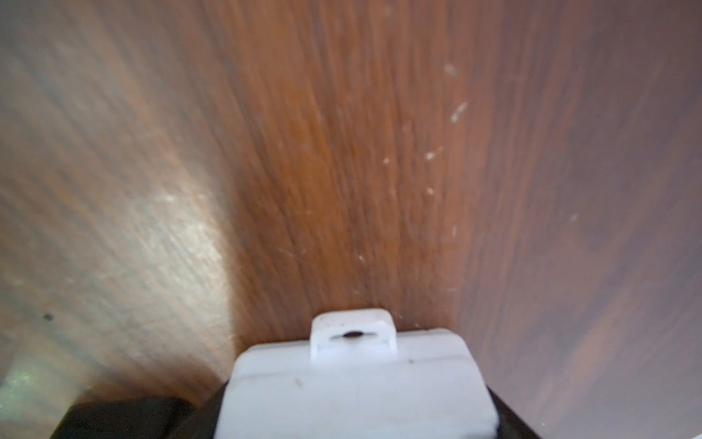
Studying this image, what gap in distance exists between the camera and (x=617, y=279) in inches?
3.24

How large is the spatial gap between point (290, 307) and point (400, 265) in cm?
3.5

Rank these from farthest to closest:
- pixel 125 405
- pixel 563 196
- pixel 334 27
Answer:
1. pixel 125 405
2. pixel 563 196
3. pixel 334 27

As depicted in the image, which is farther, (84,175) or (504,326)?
(504,326)

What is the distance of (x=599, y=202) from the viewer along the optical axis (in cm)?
6.4

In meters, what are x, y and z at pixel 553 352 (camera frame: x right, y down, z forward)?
(0.091, 0.053, 0.109)

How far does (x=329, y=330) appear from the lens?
70mm

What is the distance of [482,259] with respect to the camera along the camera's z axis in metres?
0.07

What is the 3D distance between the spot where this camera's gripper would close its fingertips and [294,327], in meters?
0.03

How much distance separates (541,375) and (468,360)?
0.285ft

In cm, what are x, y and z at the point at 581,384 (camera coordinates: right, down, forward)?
(12.9, 8.3, 13.5)

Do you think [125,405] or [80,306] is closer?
[80,306]

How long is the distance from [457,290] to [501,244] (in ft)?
0.06

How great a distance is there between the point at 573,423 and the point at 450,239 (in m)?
0.22

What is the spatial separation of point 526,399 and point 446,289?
0.12 meters

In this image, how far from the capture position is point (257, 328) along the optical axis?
0.259 feet

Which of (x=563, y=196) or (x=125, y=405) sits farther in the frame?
(x=125, y=405)

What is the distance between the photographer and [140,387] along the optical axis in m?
0.09

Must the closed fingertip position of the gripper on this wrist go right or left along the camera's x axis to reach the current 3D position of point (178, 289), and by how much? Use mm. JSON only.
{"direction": "left", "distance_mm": 47}

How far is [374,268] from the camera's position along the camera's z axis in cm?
6.8

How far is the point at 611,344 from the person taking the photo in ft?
0.36

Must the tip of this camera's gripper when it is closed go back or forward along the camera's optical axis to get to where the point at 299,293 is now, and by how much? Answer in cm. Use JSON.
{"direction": "back", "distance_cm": 2.4}

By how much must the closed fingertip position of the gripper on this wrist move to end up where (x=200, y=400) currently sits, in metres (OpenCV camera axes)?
(-0.063, 0.018, 0.007)

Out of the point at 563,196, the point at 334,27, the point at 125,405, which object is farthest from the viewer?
the point at 125,405

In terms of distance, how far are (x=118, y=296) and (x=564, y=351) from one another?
0.552ft

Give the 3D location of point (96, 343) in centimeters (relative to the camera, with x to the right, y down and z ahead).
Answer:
(-7.9, 3.5, 7.6)

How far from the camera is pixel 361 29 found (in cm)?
4.0
